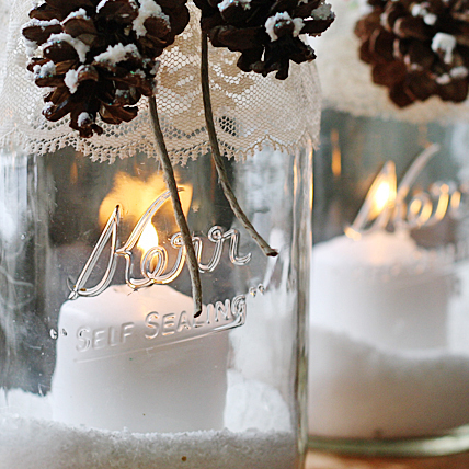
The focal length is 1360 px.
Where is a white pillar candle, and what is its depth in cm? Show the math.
Location: (139, 362)
Edges: (58, 353), (225, 373)
Span in the image = √((225 - 58)² + (373 - 353)²) = 168 px
Actual span ≈ 4.6 cm
Depth = focal length × actual span / span in the image = 1360 × 4.6 / 168 = 37.2 cm
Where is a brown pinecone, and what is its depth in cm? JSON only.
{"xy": [104, 21], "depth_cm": 34.1}
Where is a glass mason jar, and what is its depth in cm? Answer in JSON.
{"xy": [405, 226], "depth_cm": 49.0}
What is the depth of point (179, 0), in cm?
35.1
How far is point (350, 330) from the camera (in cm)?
48.0
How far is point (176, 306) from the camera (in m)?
0.376
